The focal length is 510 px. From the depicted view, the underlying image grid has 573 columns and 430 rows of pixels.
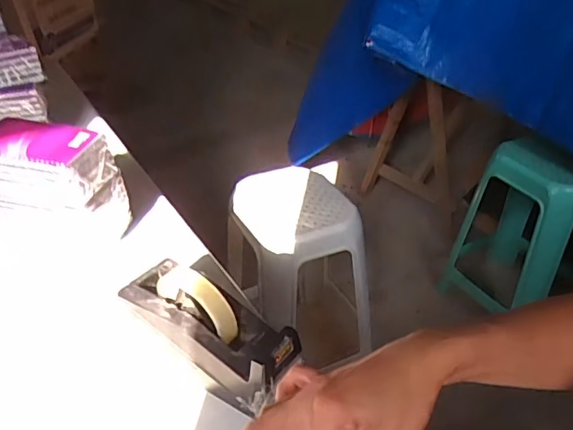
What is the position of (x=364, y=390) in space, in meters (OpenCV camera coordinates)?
(0.045, 0.100, 0.277)

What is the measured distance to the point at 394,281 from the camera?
70.09 inches

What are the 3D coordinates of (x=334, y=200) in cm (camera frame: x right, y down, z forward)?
(12.5, -2.9, 127.1)

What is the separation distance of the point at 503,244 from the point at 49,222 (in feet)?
5.130

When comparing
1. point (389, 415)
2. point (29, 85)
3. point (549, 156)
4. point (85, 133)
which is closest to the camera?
point (389, 415)

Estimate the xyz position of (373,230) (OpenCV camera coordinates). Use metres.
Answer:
(0.363, 0.069, 2.059)

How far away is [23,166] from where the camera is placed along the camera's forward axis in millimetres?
644

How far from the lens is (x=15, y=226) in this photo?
678mm

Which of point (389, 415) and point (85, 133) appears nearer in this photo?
point (389, 415)

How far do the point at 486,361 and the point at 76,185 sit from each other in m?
0.518

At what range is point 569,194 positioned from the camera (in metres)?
1.328

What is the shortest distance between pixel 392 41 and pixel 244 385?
135.4 cm

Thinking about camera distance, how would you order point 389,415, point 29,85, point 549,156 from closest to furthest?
1. point 389,415
2. point 29,85
3. point 549,156

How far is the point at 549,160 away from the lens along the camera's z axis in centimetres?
141.9

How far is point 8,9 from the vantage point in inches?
49.22

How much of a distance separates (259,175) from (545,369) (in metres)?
1.052

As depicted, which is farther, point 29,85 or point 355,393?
point 29,85

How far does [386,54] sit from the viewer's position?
5.472 ft

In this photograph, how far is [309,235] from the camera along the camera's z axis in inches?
46.41

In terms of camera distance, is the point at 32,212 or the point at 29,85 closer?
the point at 32,212

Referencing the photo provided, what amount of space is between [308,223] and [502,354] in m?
0.894

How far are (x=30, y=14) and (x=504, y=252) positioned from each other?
5.083ft

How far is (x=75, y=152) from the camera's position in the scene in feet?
2.133
